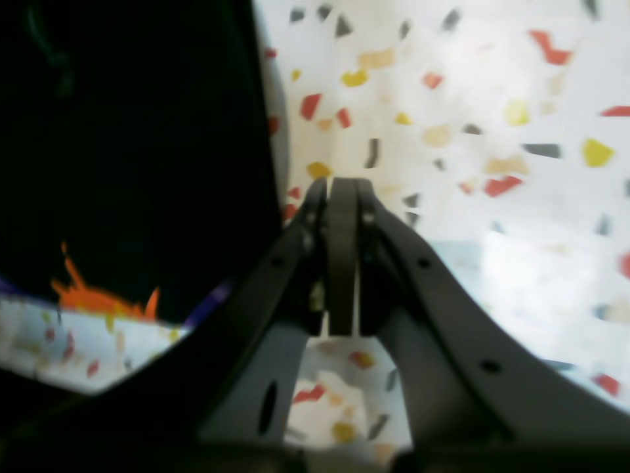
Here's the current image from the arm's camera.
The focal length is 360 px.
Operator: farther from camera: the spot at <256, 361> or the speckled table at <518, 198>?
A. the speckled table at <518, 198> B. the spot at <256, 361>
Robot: A.
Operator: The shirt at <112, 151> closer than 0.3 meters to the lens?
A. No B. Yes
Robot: B.
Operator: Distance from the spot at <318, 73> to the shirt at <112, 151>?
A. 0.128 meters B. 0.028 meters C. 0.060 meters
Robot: A.
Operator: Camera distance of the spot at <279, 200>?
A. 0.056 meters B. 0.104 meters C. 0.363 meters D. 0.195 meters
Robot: D.
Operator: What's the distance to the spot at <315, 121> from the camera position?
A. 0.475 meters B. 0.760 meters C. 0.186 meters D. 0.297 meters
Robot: C.
